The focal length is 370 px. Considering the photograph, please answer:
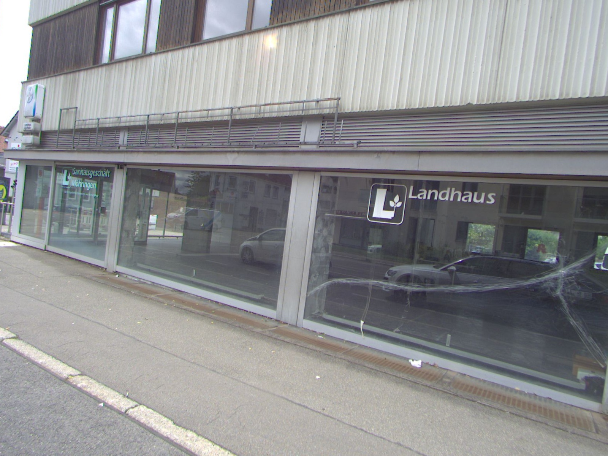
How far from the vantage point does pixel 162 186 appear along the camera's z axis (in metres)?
17.3

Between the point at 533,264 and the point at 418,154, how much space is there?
11213 mm

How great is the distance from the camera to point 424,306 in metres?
8.21

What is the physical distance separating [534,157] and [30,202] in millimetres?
12193

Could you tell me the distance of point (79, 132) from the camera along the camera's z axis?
934 centimetres

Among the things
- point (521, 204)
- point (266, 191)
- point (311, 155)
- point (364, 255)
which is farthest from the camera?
point (364, 255)

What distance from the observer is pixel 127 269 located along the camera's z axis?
26.2 ft

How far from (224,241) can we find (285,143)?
48.4 feet

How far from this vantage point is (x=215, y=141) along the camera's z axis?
6.70 meters

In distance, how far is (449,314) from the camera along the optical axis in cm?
756

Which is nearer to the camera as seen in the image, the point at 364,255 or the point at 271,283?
the point at 271,283

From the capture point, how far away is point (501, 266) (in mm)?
13734

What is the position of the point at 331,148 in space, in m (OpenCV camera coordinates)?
(0.41, -1.11, 5.48)

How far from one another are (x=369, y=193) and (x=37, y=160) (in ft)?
41.5

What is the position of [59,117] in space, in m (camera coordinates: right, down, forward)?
(-6.24, -2.70, 9.61)

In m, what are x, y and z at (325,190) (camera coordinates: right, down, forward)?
(0.33, -0.55, 5.75)

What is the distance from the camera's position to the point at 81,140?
361 inches

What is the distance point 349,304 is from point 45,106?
9.50 metres

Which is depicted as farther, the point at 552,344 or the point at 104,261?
the point at 104,261

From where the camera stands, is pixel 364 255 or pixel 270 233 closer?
pixel 270 233

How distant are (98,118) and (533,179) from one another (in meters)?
8.75

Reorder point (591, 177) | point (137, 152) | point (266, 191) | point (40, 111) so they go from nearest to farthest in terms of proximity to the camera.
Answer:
point (591, 177) < point (137, 152) < point (40, 111) < point (266, 191)

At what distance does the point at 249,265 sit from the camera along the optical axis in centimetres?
1156
